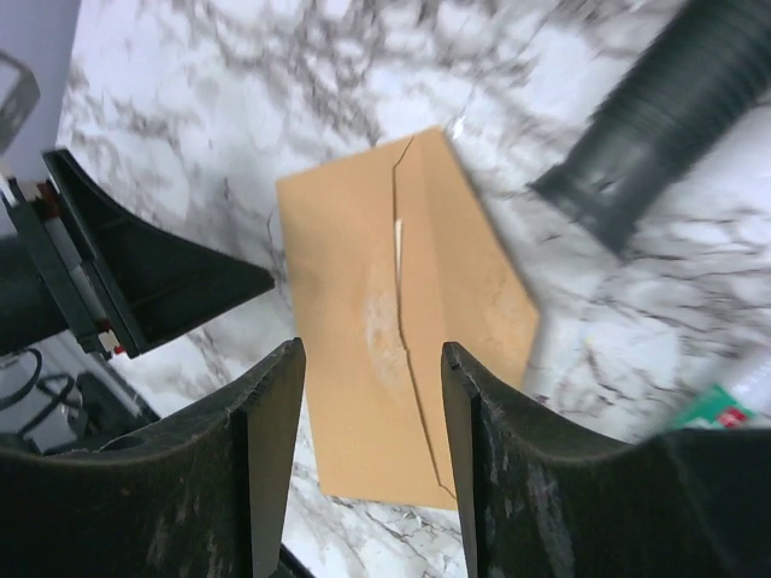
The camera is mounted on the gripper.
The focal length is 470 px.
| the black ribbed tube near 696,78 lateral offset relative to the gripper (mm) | 117 to the right |
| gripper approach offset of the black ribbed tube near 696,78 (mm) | 85 |
